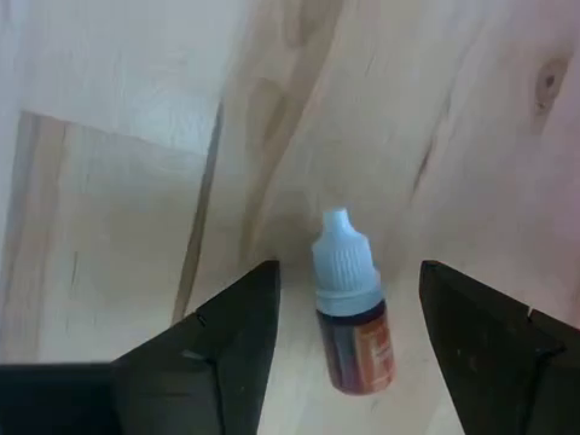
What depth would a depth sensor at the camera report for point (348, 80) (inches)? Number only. 3.9
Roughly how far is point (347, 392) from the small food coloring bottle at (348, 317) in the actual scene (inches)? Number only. 0.8
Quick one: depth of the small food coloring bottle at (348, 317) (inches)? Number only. 3.7
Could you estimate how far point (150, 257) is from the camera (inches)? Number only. 4.2
